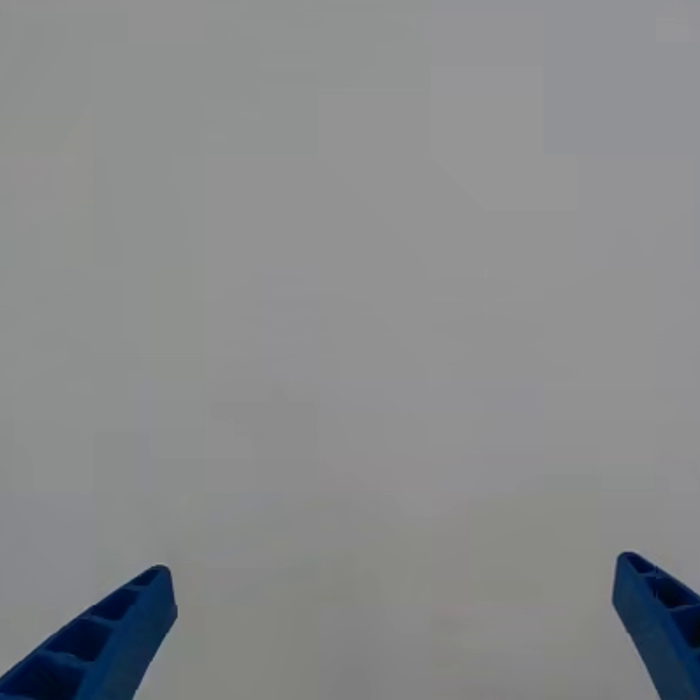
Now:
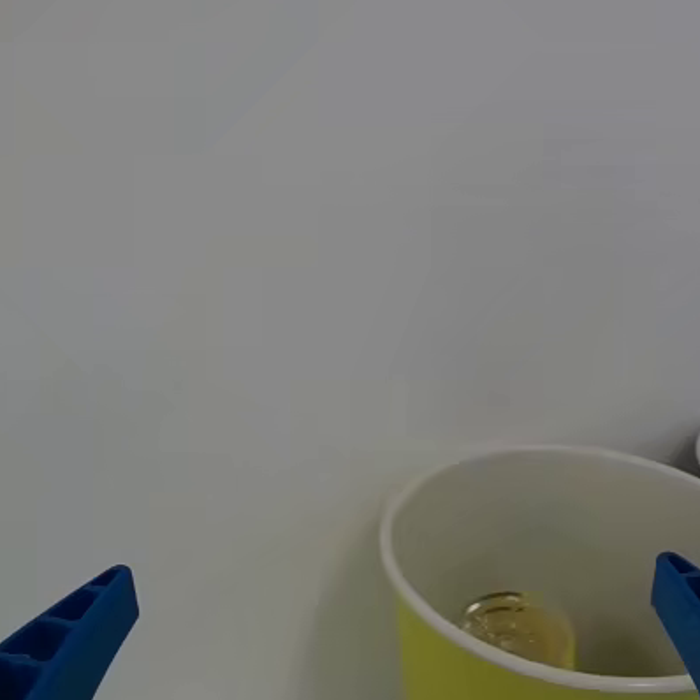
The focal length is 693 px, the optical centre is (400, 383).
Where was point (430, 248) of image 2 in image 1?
out of view
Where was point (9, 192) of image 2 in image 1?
out of view
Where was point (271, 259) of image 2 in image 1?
out of view
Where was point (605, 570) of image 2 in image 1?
out of view
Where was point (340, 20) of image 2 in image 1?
out of view
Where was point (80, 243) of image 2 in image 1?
out of view
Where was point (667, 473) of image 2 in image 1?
out of view
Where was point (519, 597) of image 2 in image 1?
out of view
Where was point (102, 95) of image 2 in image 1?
out of view
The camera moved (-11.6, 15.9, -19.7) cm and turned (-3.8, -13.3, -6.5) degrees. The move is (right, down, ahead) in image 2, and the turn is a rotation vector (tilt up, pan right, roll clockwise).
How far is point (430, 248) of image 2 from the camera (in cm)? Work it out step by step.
Match in image 1: out of view, so can't triangulate
Depth by eye ≈ 38.7 cm
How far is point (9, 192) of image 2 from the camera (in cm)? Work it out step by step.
Match in image 1: out of view, so can't triangulate
Depth by eye ≈ 31.0 cm
